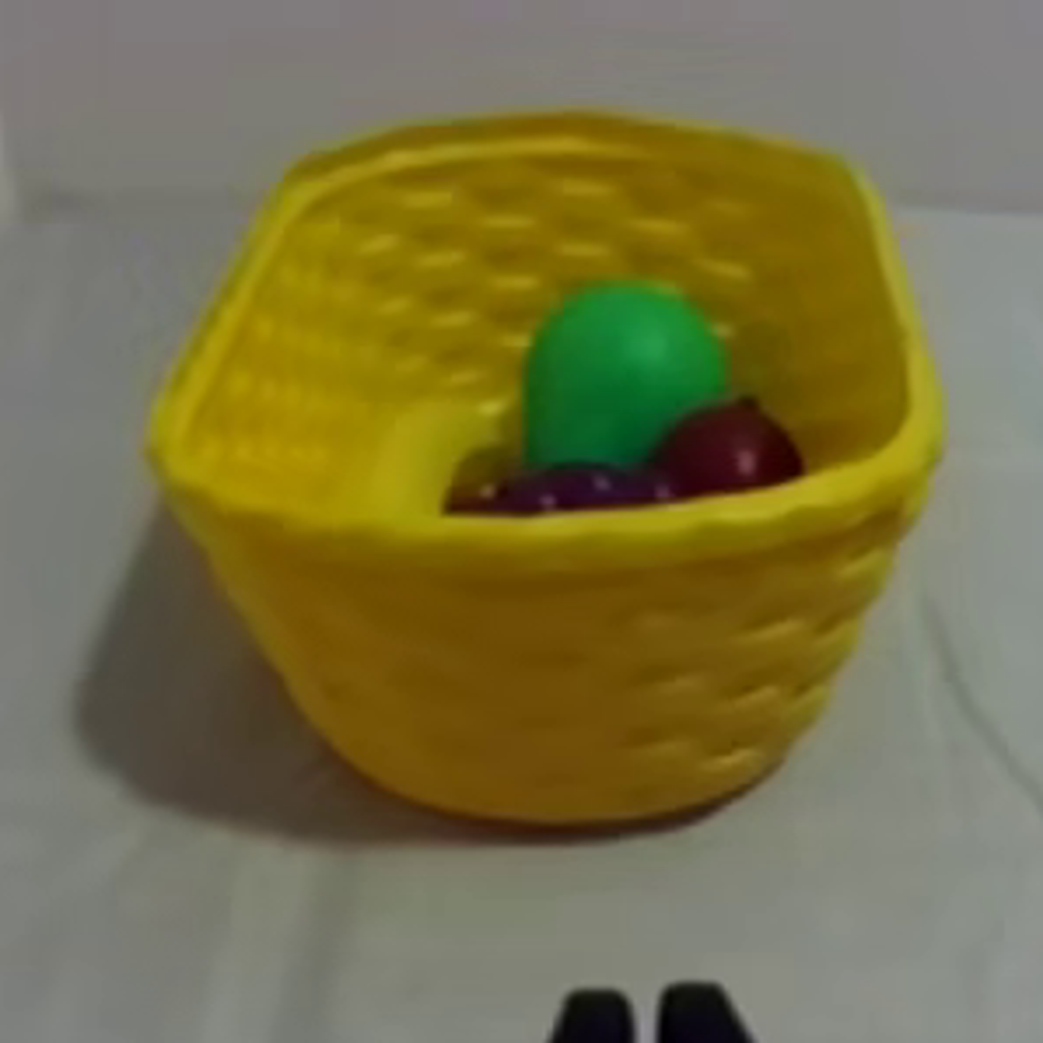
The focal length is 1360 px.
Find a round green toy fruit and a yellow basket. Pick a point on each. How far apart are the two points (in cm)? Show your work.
Round green toy fruit: pixel (624, 369), depth ≈ 41.1 cm
Yellow basket: pixel (558, 670), depth ≈ 29.2 cm
Gap in the image plane ≈ 9.4 cm
Depth gap = 41.1 - 29.2 = 11.9 cm
Straight-line distance = √(gap in the image plane² + depth gap²) = √(9.4² + 11.9²) = 15.2 cm
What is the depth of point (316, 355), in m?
0.411
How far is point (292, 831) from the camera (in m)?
0.343
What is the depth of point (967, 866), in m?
0.336
